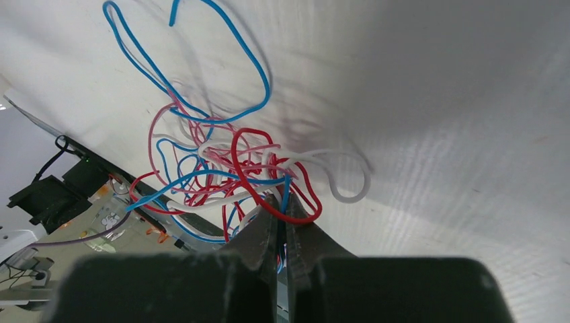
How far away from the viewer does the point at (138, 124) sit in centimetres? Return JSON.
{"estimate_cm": 25.8}
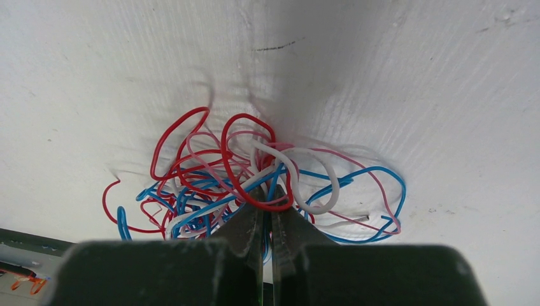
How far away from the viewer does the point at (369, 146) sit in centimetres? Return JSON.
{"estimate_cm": 12.5}
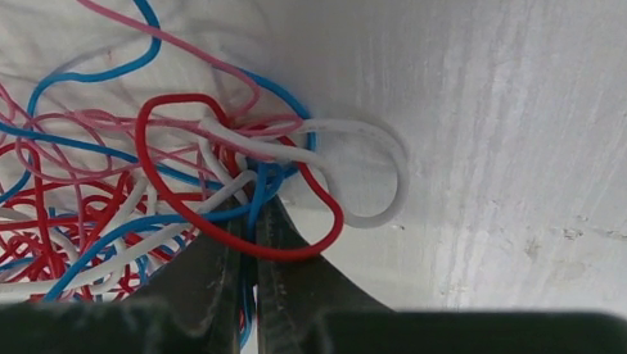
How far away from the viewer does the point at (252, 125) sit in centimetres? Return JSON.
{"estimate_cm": 12.7}
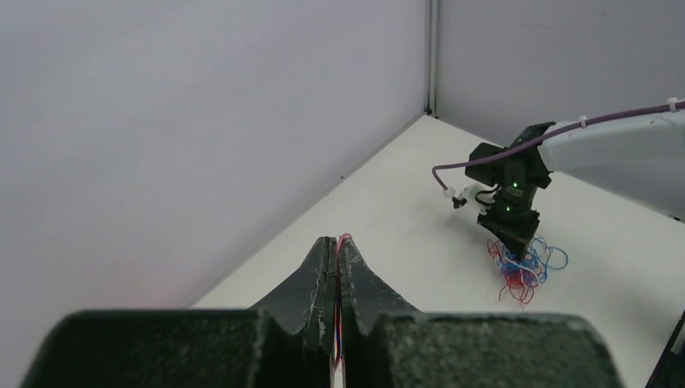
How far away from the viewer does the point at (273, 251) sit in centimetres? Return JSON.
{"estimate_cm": 85.7}
